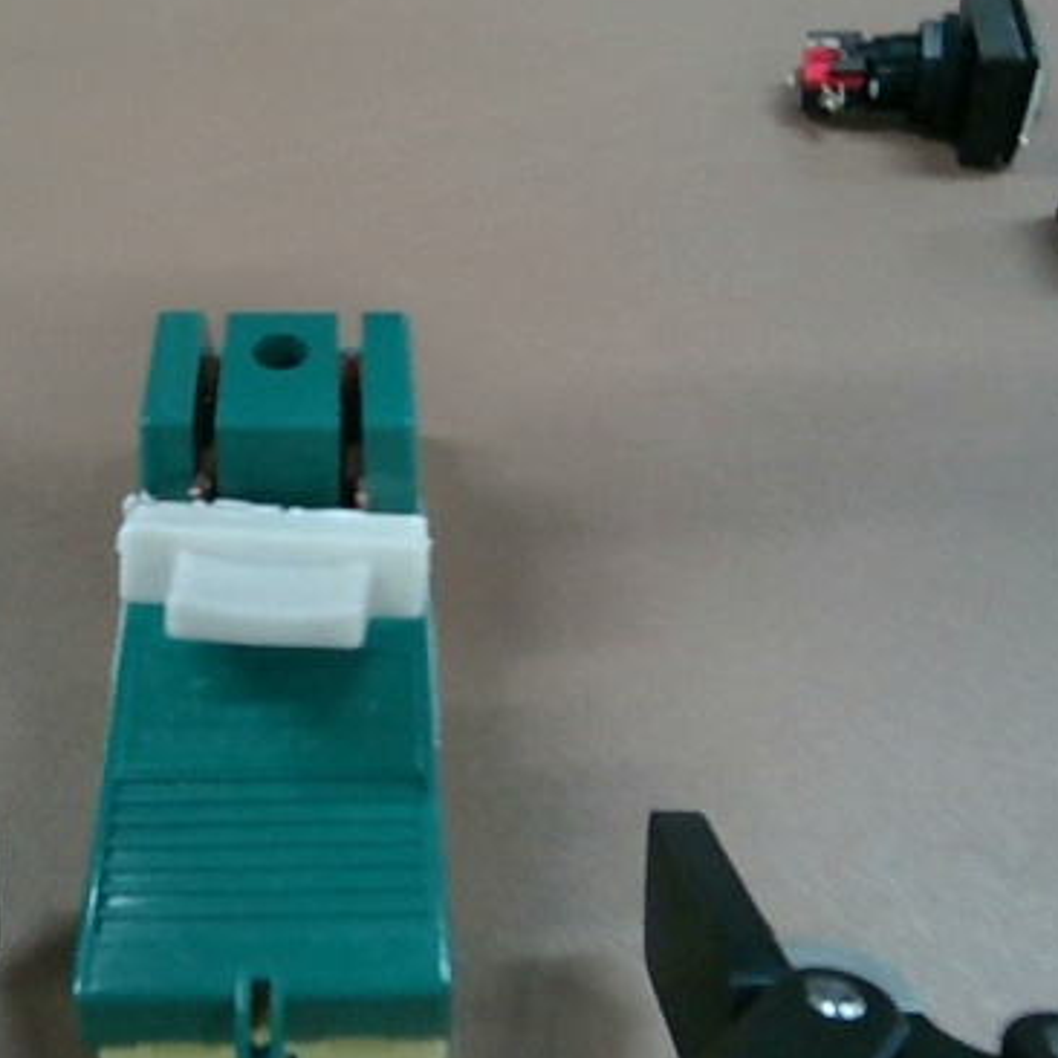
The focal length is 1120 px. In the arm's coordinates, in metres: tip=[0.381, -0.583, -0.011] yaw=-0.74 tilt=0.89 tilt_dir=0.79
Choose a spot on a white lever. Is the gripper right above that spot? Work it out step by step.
White lever: pixel (278, 573)
Spot straight below the gripper: (320, 875)
Error right in the image ≈ -0.004 m
Error up in the image ≈ 0.013 m
Image right, in the arm's axes = (cos(yaw), sin(yaw)) = (cos(-0.74), sin(-0.74)) = (0.738, -0.674)
Image up, in the arm's axes = (-sin(yaw), cos(yaw)) = (0.674, 0.738)
Move = error right × image right + error up × image up = -0.004 × (0.738, -0.674) + 0.013 × (0.674, 0.738) = (0.006, 0.012) m
Target = tip + move = (0.381, -0.583) + (0.006, 0.012) = (0.387, -0.571) m
Distance to move = √(0.006² + 0.012²) = 0.013 m
Lined up (within 0.02 m)? 0.013 < 0.02, so yes
